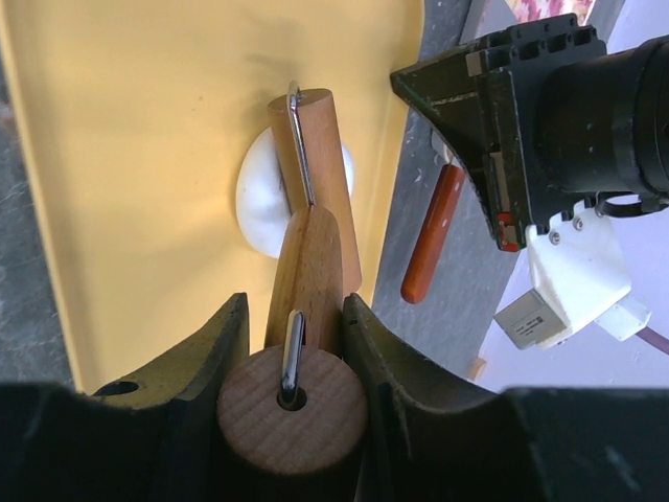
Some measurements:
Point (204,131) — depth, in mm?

about 200 millimetres

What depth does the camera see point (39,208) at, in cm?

about 15.3 centimetres

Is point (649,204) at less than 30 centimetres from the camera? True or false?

true

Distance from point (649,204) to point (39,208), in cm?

about 24.0 centimetres

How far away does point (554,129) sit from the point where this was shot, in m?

about 0.196 metres

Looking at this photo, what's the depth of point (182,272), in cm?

about 22.4 centimetres

